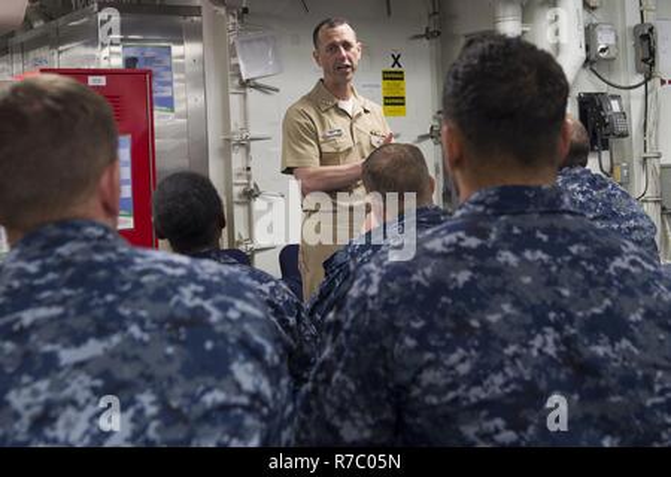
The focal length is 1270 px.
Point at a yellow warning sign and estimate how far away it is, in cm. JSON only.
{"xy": [394, 93], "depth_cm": 440.6}
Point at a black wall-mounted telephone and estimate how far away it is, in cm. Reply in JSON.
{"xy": [603, 118], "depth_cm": 436.3}
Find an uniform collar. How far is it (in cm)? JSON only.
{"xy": [515, 201], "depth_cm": 203.6}
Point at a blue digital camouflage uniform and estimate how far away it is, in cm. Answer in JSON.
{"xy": [278, 312], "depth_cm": 252.4}
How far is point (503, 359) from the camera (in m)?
1.98
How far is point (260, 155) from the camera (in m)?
4.17
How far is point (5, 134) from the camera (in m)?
1.93
